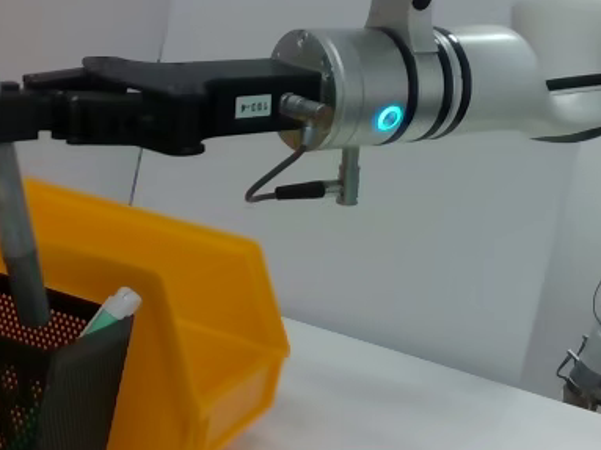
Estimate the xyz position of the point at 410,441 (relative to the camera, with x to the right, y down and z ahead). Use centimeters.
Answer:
(7.4, 14.7, 65.9)

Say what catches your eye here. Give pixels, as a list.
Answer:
- art knife (7,217)

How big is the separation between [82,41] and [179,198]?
0.199 metres

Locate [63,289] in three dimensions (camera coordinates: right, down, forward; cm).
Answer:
(-11.8, 3.2, 47.8)

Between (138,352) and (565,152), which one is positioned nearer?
(138,352)

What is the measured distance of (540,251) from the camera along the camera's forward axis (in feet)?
2.785

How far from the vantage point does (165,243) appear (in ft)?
1.950

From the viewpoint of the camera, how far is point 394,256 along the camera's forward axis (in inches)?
34.73

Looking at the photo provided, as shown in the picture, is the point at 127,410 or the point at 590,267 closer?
the point at 127,410

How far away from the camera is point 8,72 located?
28.02 inches

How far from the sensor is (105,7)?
0.808 m

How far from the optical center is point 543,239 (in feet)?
2.778

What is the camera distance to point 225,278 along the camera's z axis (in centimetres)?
58.6

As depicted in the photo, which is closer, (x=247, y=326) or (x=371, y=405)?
(x=247, y=326)

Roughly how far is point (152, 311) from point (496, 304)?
0.474 metres

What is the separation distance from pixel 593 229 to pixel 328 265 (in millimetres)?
1728

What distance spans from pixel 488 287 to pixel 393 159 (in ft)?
0.472

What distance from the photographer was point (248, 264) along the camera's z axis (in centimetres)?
58.0
